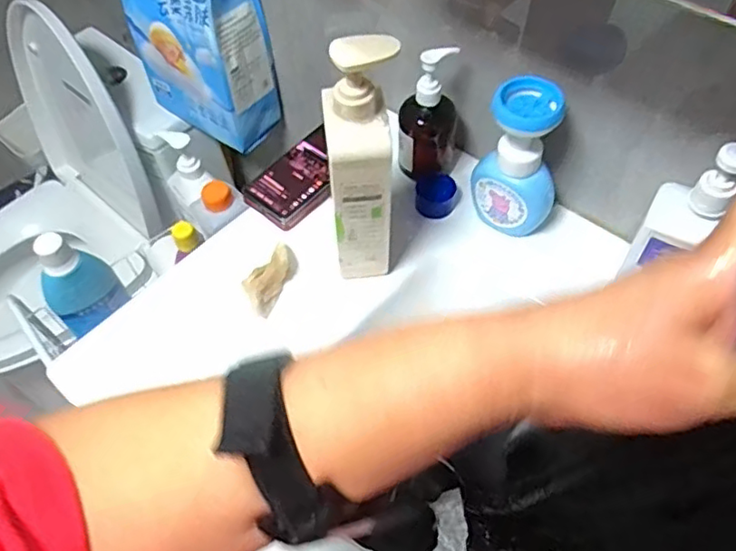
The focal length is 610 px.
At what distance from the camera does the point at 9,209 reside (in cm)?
132.5

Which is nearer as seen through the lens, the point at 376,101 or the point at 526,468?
the point at 526,468

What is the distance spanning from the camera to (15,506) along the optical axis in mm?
214

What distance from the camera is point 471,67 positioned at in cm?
67.1

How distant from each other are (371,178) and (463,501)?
0.341m

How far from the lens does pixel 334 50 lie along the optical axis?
467mm

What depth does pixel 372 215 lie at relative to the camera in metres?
0.581

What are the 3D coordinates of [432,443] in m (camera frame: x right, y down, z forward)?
(0.025, 0.065, 0.235)

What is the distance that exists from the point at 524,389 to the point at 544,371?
0.43 inches

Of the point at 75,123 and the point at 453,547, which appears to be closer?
the point at 453,547

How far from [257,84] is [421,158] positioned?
33.5cm

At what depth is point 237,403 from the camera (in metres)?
0.239

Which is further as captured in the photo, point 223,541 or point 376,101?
point 376,101

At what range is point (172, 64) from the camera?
917 millimetres

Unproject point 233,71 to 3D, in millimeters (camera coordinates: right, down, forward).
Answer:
(-188, -285, 853)

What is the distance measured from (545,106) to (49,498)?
0.515 meters

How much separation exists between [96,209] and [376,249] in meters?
0.943

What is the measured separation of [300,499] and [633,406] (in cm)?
12.8

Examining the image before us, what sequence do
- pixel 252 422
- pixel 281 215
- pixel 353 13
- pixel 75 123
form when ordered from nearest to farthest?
pixel 252 422 < pixel 281 215 < pixel 353 13 < pixel 75 123

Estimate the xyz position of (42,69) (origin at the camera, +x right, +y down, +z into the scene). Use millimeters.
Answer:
(-600, -380, 1126)

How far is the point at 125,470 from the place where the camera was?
23.1cm

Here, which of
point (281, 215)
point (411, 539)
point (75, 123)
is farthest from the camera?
point (75, 123)

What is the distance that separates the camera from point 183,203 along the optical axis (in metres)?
0.883
